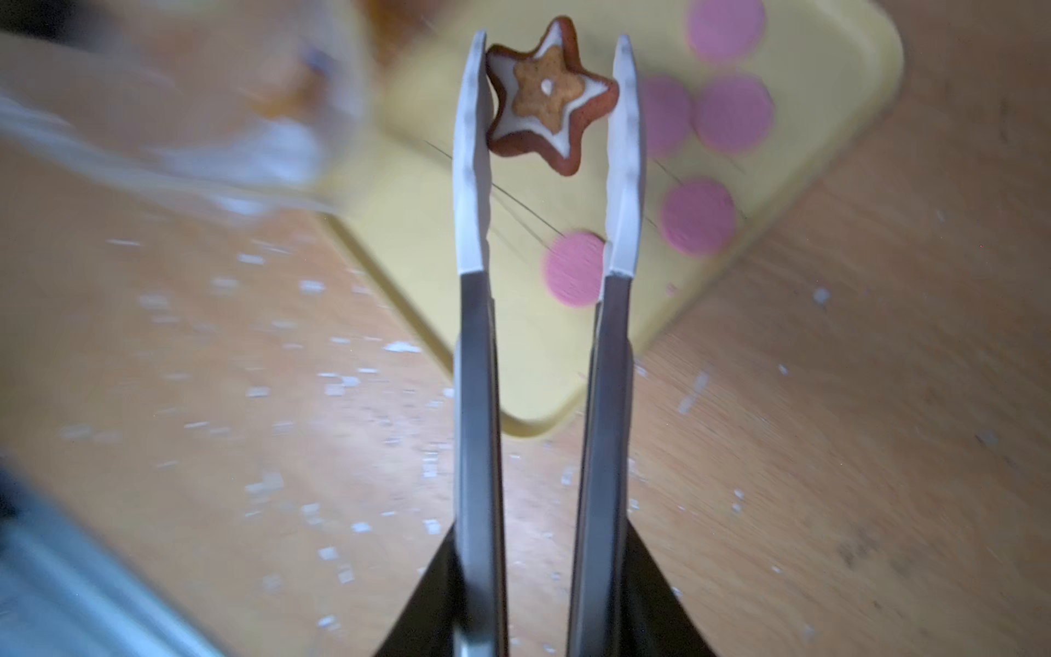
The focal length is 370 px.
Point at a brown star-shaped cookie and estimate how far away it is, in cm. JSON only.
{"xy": [552, 97], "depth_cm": 11.7}
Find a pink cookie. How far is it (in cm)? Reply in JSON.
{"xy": [698, 213], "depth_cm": 21.9}
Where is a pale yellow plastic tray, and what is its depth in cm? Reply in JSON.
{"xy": [826, 58], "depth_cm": 21.5}
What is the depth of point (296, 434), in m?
0.25
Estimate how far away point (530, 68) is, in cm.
11.8
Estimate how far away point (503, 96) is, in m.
0.12
